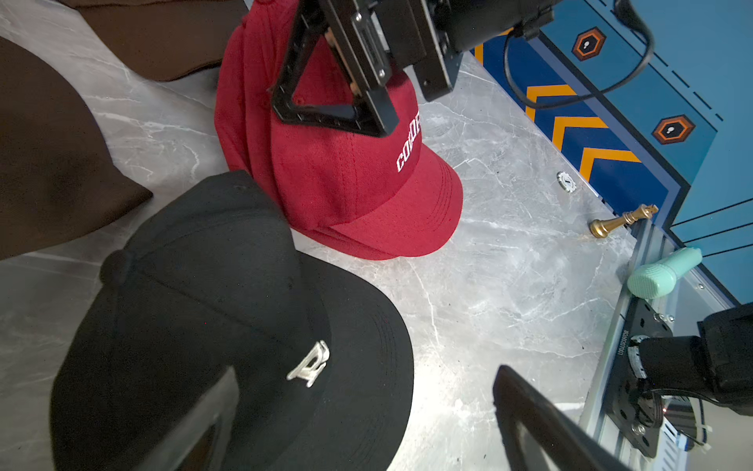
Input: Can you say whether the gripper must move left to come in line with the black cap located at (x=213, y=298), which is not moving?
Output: Yep.
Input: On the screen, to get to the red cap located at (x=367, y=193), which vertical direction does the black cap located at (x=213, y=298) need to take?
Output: Up.
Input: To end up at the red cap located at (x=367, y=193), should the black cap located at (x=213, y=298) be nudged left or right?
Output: Right.
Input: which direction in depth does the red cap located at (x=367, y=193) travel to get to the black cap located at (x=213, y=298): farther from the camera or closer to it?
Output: Closer.
